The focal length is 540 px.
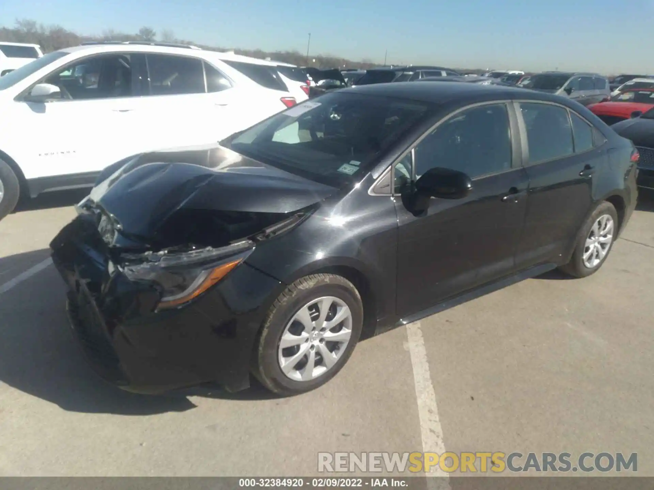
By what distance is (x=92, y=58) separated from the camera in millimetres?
6062

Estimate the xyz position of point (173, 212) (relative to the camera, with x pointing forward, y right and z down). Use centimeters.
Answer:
(279, -79, -17)

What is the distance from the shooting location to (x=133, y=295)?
2.58 m

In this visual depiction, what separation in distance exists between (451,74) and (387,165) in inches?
748

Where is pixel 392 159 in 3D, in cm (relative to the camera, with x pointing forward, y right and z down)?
(322, 39, -51)

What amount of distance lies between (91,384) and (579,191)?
12.4 ft

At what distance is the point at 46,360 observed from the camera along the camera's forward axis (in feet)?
10.7

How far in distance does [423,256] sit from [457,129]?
88 cm

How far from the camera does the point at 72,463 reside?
2523mm

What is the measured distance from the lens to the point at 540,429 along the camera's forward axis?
116 inches

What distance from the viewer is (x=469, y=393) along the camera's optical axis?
10.6 feet

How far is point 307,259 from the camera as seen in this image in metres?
2.79

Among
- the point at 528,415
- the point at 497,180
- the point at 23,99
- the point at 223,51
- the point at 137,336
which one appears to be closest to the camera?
the point at 137,336

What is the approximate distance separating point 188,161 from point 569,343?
2.89 m

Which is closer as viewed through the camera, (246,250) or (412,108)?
(246,250)

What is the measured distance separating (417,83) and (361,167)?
1.37 meters

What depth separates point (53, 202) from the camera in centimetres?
661

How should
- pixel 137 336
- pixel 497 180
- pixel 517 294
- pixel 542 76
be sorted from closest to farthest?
pixel 137 336
pixel 497 180
pixel 517 294
pixel 542 76

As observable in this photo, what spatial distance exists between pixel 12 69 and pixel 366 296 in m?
15.4

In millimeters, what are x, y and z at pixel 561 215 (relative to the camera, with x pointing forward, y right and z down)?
(4254, 1828, -233)

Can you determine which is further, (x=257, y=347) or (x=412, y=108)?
(x=412, y=108)

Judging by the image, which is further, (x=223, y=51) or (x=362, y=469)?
(x=223, y=51)

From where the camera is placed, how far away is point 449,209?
11.2ft
